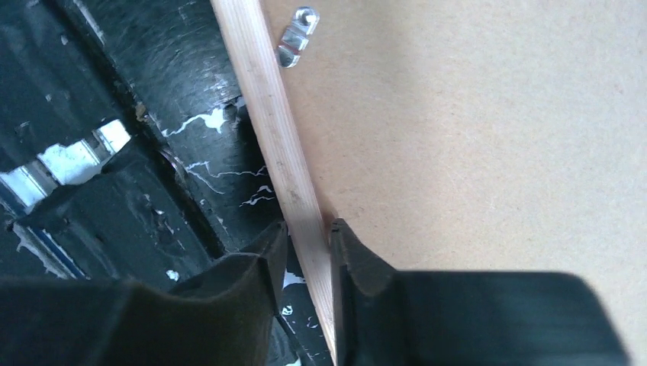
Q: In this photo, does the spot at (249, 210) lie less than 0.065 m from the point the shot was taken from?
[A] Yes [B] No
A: [B] No
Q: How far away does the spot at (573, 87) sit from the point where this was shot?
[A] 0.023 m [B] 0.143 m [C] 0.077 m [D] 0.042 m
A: [B] 0.143 m
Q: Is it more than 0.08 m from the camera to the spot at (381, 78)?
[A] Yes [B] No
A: [A] Yes
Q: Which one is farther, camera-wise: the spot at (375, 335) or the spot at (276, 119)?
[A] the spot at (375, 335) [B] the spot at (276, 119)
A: [B] the spot at (276, 119)
